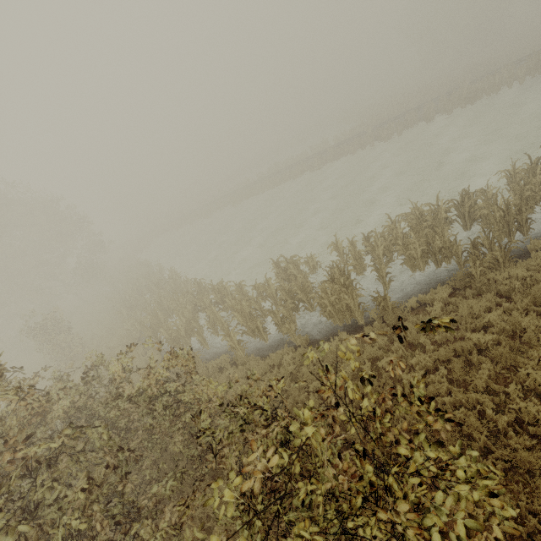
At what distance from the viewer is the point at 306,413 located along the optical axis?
7.39 feet

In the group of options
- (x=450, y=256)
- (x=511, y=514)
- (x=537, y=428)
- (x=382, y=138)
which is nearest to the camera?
(x=511, y=514)

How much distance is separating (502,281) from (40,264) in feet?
112

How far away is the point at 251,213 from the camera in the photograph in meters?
32.6

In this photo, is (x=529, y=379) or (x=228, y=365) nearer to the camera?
(x=529, y=379)

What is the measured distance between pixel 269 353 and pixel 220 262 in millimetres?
14301

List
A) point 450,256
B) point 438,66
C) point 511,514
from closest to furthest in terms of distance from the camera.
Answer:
point 511,514 < point 450,256 < point 438,66

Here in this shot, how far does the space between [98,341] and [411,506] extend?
21841mm

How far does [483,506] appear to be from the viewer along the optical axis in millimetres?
1792

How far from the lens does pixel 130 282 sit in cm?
2370

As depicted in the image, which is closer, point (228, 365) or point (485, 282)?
point (485, 282)

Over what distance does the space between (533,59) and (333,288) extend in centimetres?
2963

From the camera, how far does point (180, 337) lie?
1327 centimetres

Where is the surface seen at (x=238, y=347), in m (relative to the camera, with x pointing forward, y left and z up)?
(10.71, 1.26, -3.03)

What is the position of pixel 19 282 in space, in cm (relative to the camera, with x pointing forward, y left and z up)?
(2444, 2264, -111)

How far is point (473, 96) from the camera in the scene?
24.4 meters

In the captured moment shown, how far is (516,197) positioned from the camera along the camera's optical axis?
9.54m

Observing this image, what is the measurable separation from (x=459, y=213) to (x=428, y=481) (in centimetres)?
1121

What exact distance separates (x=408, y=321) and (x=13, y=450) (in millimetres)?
9597

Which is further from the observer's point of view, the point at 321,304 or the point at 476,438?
the point at 321,304

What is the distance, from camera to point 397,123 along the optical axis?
2788 cm

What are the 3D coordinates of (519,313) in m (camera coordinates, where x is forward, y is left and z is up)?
(6.89, -6.35, -1.09)

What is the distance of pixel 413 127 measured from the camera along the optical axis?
28000 mm
